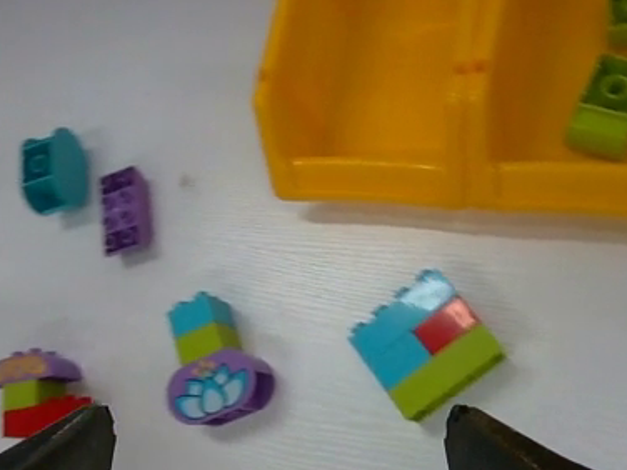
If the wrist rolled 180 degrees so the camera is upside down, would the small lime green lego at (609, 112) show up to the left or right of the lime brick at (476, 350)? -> left
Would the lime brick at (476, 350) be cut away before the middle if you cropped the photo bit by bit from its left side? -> no
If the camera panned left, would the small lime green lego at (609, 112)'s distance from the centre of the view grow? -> yes
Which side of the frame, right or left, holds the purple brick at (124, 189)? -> left
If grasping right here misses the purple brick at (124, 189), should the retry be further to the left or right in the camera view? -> left
